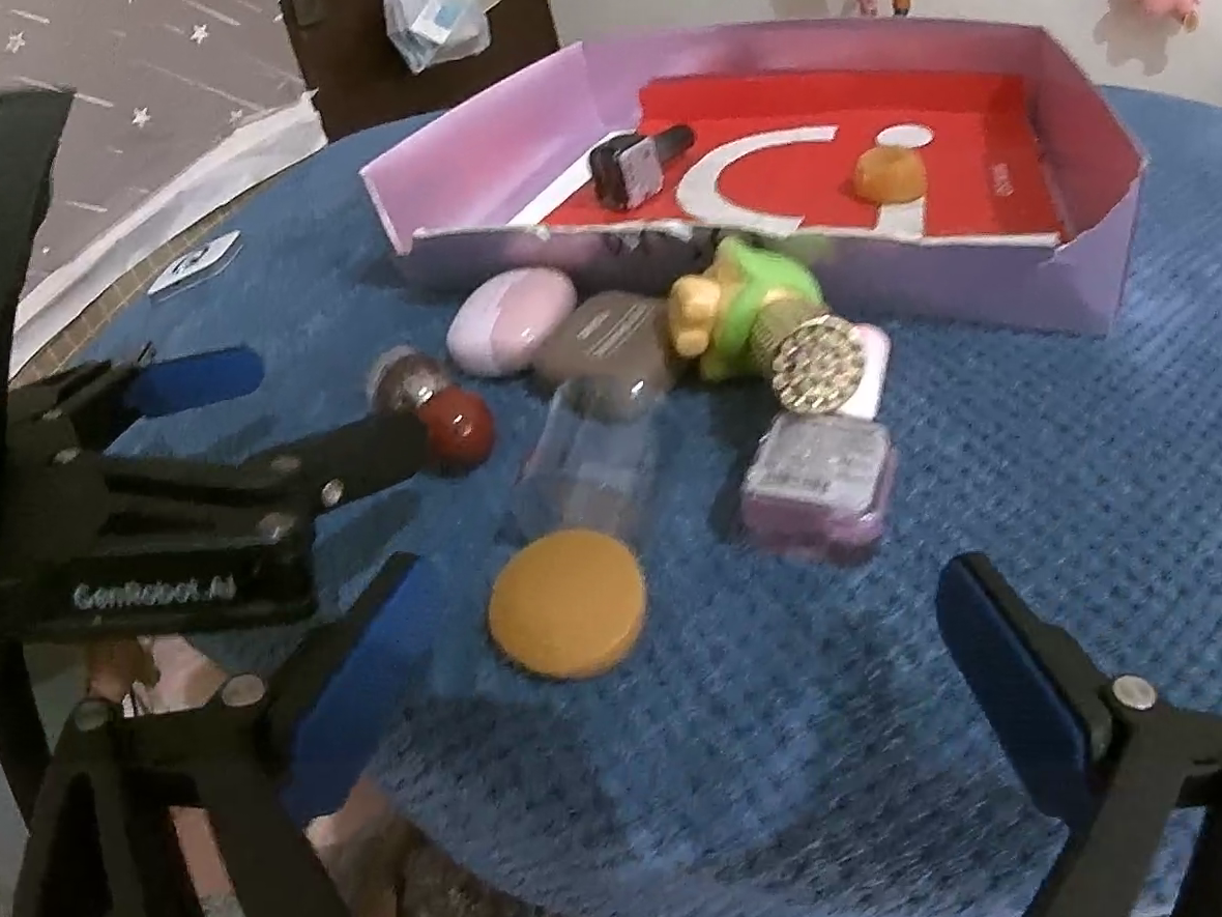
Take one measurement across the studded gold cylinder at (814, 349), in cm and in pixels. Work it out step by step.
Physical size ≈ 2.6 cm
Opposite edges: (768, 378), (852, 327)
Size in pixels = √((852 - 768)² + (378 - 327)²) = 98 px
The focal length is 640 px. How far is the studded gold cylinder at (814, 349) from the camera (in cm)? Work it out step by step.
Distance = focal length · physical size / size in pixels = 640 · 2.6 / 98 = 17.0 cm
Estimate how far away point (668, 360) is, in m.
0.202
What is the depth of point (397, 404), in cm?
20.3
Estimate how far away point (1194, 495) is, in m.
0.137
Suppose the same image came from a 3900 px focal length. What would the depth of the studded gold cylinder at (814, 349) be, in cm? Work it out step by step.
Distance = focal length · physical size / size in pixels = 3900 · 2.6 / 98 = 103.5 cm
